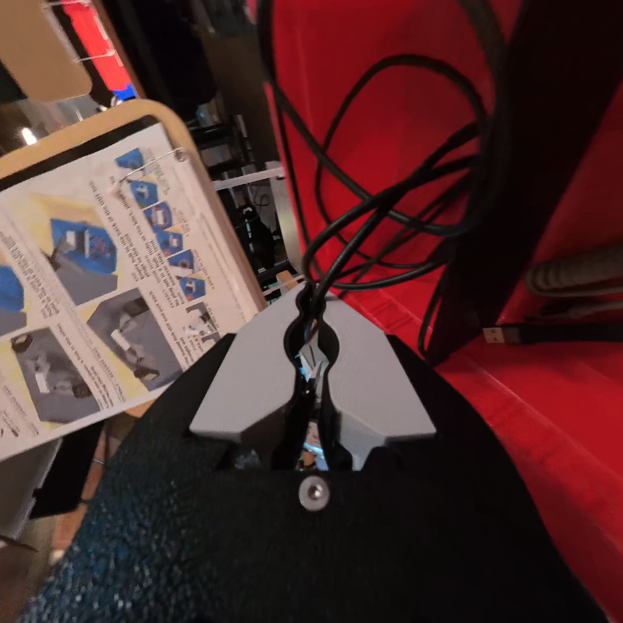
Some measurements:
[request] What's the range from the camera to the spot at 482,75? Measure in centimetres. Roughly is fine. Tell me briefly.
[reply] The camera sees the spot at 482,75 at a depth of 15 cm.
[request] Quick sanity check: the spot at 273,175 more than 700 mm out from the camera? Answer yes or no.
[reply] No.
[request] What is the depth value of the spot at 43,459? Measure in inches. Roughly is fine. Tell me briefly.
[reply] The distance between the lens and the spot at 43,459 is 20 in.
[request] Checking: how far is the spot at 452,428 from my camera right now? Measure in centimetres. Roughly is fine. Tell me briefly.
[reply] The spot at 452,428 appears at a camera distance of 7 cm.
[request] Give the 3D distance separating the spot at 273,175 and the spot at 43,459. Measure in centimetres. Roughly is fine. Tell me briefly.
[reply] The estimated distance from the spot at 43,459 to the spot at 273,175 is 68 cm.
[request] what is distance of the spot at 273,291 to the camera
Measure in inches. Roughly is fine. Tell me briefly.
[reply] From the lens, the spot at 273,291 is about 45 in away.
